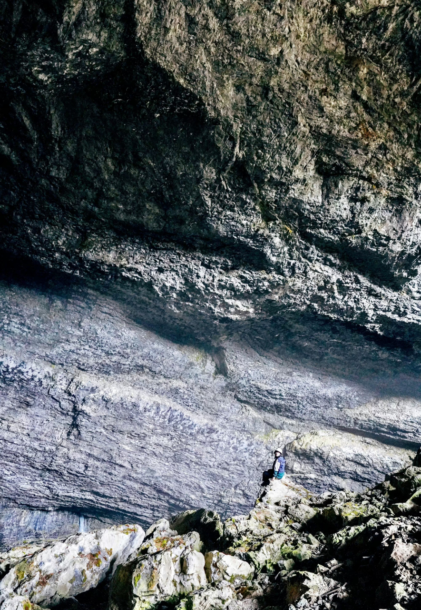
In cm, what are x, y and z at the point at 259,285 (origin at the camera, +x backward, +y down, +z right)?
(-1145, -58, 148)

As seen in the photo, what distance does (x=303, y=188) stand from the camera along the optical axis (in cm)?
945

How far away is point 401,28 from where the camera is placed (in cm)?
793

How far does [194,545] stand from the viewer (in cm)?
731

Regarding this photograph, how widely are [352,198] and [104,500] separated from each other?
16.1 meters

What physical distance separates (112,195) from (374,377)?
12.5m

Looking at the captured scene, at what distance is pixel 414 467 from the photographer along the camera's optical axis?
817cm

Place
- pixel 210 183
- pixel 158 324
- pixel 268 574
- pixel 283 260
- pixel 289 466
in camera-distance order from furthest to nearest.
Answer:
pixel 289 466 > pixel 158 324 > pixel 283 260 > pixel 210 183 > pixel 268 574

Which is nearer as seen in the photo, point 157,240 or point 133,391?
point 157,240

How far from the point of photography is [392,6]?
7699 millimetres

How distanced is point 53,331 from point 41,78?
8.06m

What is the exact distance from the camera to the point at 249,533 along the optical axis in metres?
7.55

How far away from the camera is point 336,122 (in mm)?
8680

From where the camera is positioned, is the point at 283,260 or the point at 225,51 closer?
the point at 225,51

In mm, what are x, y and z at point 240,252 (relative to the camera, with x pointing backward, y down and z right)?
(-10758, -1482, 853)

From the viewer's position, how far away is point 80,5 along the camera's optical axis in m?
6.45

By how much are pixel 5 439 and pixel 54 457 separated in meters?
2.02

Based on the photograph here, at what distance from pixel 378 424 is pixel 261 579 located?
12666mm

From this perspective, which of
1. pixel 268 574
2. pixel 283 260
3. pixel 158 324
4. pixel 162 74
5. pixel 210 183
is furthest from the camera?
pixel 158 324

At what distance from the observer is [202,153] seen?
860 centimetres

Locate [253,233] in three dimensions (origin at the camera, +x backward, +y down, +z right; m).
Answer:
(-10.13, -1.91, 1.15)

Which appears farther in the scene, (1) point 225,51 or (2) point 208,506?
(2) point 208,506

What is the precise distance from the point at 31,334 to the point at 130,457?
661 centimetres
